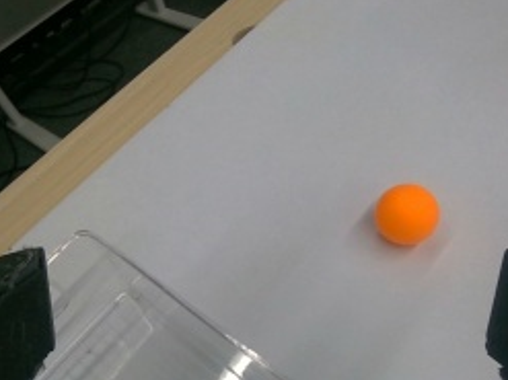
| the orange ball real width | 1.6 inches |
